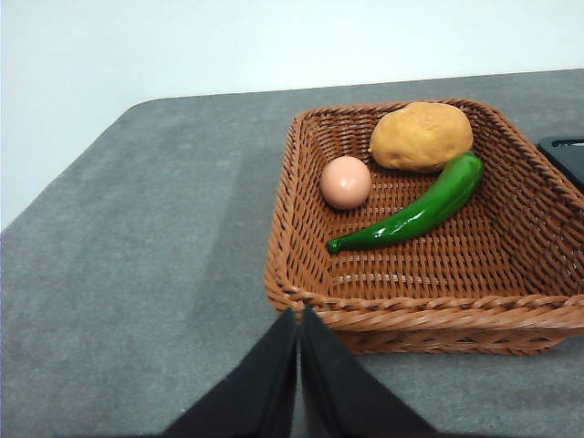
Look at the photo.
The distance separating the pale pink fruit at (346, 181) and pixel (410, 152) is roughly 74 millimetres.
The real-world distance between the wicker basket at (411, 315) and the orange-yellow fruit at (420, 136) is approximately 213 millimetres.
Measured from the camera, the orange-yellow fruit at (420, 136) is 363 millimetres away.
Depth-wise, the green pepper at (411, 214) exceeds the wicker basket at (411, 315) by 117 millimetres.
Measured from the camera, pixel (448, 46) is 666 millimetres away.
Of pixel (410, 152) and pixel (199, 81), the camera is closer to pixel (410, 152).
